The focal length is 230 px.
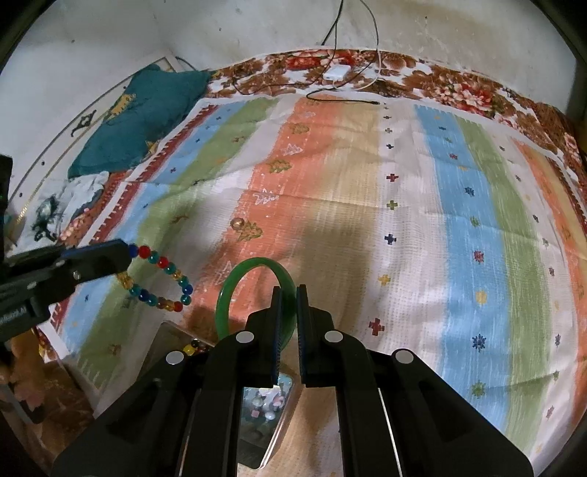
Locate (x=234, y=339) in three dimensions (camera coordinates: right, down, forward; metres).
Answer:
(-0.022, 0.037, 0.077)

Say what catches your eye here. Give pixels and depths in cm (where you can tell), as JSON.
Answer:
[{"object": "striped cloth", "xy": [459, 228], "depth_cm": 25.7}, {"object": "teal pillow", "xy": [139, 114], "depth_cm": 54.6}, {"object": "green bangle", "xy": [257, 286]}, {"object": "bead bracelet", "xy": [161, 283]}]

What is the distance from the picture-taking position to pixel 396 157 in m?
0.36

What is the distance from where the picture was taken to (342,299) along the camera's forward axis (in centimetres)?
24.3

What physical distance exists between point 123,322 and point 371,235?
0.38 meters

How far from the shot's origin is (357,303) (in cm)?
23.7

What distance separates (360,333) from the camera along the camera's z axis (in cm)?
21.5

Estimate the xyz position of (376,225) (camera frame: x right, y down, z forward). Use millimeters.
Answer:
(113, -20, 288)

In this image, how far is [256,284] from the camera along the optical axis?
269mm

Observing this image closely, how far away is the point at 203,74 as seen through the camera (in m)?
0.72

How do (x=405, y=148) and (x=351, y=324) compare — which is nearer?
(x=351, y=324)

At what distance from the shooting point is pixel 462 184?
11.62 inches

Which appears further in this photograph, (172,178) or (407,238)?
(172,178)

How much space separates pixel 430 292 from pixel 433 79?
74.9cm

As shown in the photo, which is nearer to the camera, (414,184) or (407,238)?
(407,238)

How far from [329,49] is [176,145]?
0.70 meters

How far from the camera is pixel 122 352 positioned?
0.736 ft

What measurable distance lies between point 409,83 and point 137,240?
0.86 m
